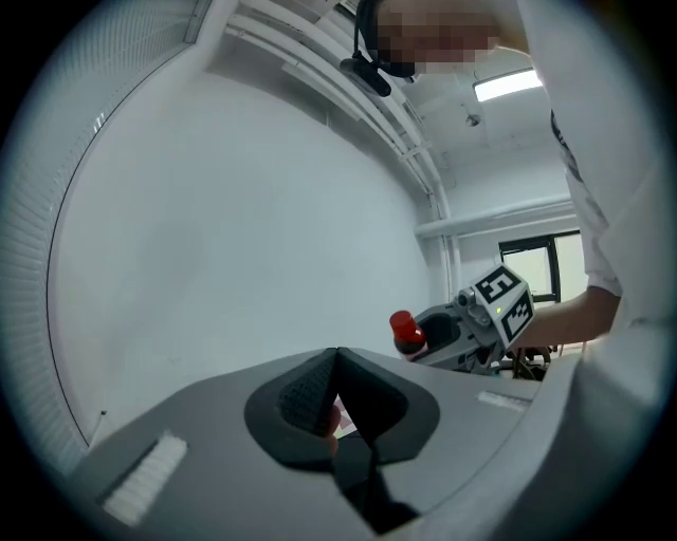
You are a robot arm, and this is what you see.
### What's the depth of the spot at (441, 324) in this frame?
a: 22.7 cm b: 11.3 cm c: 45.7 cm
a

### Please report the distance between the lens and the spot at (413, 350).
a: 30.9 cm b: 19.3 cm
b

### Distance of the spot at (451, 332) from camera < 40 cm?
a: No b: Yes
b

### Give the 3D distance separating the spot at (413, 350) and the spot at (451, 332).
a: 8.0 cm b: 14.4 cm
a

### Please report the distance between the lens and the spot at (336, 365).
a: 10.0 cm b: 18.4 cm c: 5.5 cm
a

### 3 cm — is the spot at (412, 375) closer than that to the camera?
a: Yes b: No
b

